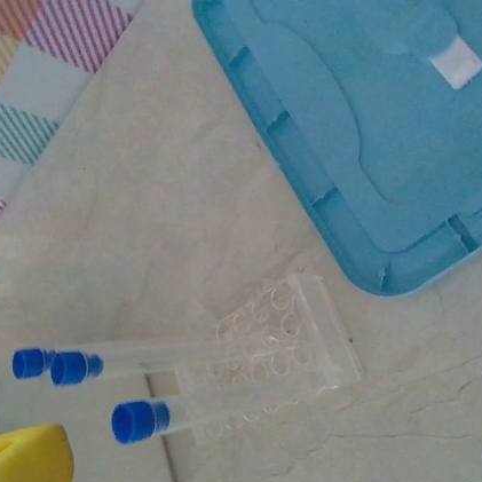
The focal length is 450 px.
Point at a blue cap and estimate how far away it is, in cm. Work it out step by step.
Position in the image: (137, 420)
Edge pixels: (112, 425), (169, 417)
Span in pixels = sqrt((169 - 112)^2 + (425 - 417)^2) = 58 px
Physical span ≈ 2.1 cm
Depth = focal length * physical span / span in pixels = 450 * 2.1 / 58 = 16.3 cm
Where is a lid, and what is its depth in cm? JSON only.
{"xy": [423, 125], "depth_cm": 26.5}
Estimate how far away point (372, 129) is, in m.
0.286
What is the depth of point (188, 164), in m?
0.404
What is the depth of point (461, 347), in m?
0.251
